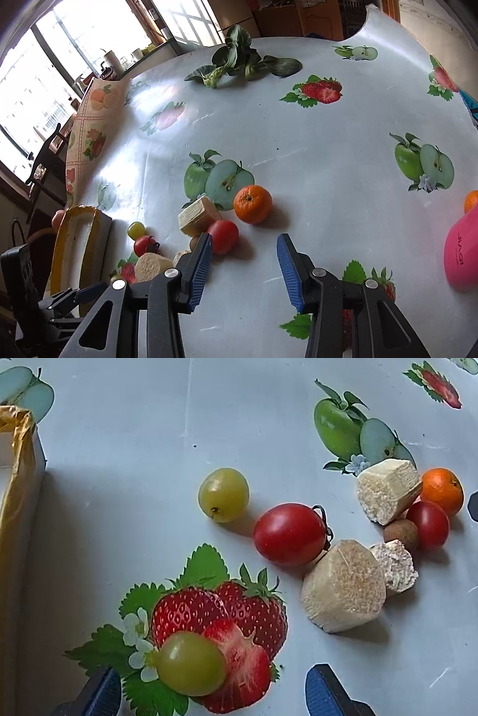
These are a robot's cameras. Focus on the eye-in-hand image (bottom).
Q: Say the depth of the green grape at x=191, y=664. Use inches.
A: That's 4.7 inches.
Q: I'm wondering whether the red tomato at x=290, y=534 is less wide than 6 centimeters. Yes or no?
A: Yes
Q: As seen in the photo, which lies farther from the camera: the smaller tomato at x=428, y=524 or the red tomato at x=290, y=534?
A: the smaller tomato
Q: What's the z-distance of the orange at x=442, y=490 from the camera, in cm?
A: Looks like 18.4 centimeters.
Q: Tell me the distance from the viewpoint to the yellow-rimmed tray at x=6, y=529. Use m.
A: 0.102 meters.
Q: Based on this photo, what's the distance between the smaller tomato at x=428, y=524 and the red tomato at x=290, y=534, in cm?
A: Roughly 9.8 centimeters.
